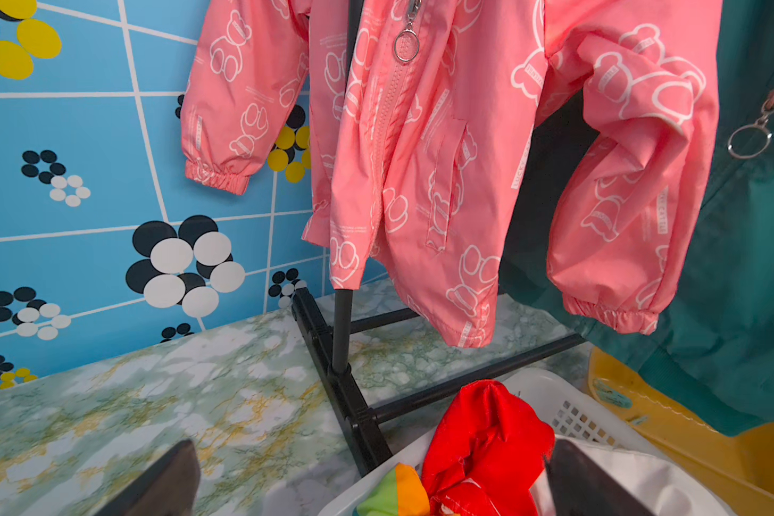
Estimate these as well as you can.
> If I wanted my jaws lined up with the teal jacket, how far would I slide sideways in centimeters?
30.8 right
> Distance from the jaw tips to the teal jacket along the approach axis in centimeters? Leave out the unit.
15.9
